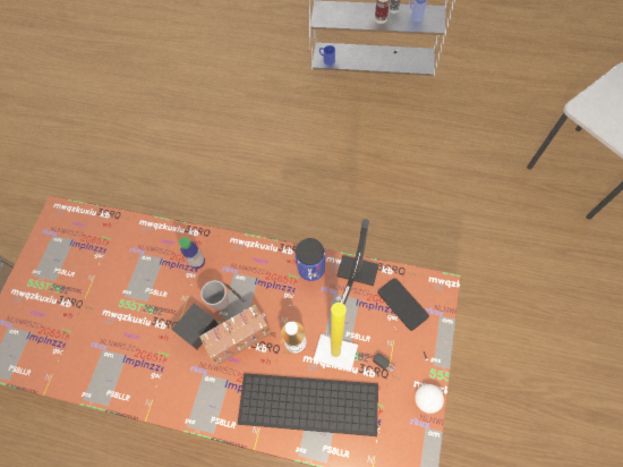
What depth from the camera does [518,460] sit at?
1934mm

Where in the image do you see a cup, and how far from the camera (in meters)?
(215,295), 1.350 meters

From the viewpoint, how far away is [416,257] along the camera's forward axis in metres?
2.34

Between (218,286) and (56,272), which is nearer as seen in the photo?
(218,286)

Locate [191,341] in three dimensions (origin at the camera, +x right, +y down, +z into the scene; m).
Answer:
(-0.319, 0.290, 1.244)

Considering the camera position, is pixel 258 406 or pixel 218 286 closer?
pixel 258 406

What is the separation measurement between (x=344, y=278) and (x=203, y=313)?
0.41 metres

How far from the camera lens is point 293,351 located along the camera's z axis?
4.125ft

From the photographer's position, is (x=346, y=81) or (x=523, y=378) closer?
(x=523, y=378)

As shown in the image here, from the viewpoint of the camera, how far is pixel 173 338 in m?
1.31

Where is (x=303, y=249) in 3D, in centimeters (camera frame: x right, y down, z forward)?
(-2.3, 4.5, 127.2)

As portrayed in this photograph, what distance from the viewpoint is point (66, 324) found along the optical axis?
1.34 meters

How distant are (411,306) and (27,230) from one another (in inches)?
84.26

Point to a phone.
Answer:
[402, 304]

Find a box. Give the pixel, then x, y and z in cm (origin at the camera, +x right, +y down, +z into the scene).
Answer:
[194, 325], at (-31.7, 25.1, 126.3)

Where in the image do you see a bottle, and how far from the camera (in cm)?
[191,253], 131.0 cm

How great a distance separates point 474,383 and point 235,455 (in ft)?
3.55

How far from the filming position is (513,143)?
2.61 metres

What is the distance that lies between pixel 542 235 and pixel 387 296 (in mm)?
1395

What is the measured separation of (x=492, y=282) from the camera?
2272 mm

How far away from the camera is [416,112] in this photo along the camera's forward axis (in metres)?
2.72
